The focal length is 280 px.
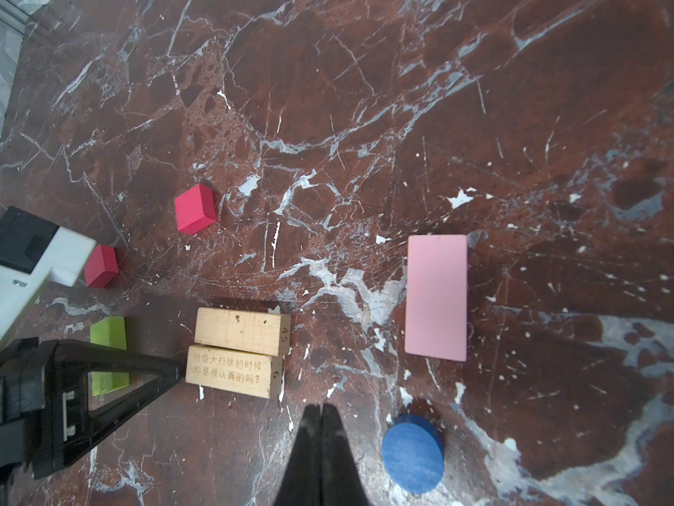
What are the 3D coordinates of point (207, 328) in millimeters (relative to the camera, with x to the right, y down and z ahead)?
(-97, 53, 204)

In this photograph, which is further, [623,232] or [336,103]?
[336,103]

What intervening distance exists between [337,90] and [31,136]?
503 millimetres

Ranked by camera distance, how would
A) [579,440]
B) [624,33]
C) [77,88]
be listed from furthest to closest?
[77,88]
[624,33]
[579,440]

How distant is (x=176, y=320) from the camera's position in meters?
0.236

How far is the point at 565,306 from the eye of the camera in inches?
5.80

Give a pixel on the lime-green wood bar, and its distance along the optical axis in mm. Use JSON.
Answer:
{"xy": [108, 335], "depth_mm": 242}

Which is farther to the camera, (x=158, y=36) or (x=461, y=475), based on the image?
(x=158, y=36)

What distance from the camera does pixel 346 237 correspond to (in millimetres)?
193

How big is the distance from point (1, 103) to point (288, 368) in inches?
30.25

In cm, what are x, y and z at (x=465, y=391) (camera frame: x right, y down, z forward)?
(6.7, 6.9, 15.5)

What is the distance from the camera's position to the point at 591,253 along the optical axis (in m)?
0.147

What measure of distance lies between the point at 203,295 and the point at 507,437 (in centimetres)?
21.9

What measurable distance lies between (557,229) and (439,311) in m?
0.071

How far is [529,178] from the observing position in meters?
0.162

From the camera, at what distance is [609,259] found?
0.145 m

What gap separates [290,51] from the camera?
0.782ft

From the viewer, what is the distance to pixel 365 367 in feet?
0.575

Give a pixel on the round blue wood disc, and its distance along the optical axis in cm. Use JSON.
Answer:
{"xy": [413, 453], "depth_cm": 14.5}
